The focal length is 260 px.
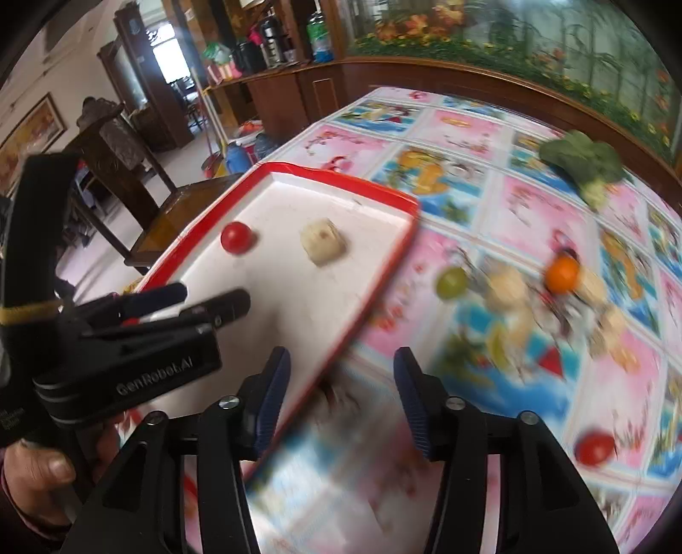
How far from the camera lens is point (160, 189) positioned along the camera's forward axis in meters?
2.05

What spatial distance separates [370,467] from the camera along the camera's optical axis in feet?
0.45

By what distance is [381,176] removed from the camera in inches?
11.19

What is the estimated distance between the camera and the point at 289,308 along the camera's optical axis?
206mm

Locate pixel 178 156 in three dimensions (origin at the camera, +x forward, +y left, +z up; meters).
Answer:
(2.481, 1.950, 1.564)

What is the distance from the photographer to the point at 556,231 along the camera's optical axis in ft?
0.67

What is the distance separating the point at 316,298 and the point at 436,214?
0.464 ft

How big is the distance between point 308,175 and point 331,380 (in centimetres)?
20.9

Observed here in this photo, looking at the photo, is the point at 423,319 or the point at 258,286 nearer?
the point at 423,319

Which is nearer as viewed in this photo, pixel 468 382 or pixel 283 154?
pixel 468 382

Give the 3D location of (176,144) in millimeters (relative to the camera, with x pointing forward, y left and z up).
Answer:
(2628, 2155, 1864)

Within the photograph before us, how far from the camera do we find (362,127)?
361 millimetres

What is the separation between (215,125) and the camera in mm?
1564

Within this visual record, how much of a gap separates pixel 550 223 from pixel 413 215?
169 mm

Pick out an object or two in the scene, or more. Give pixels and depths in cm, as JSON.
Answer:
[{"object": "green fruit", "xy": [452, 281], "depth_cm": 17.6}]

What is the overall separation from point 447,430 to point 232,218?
29.1 cm

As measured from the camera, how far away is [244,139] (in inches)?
56.69
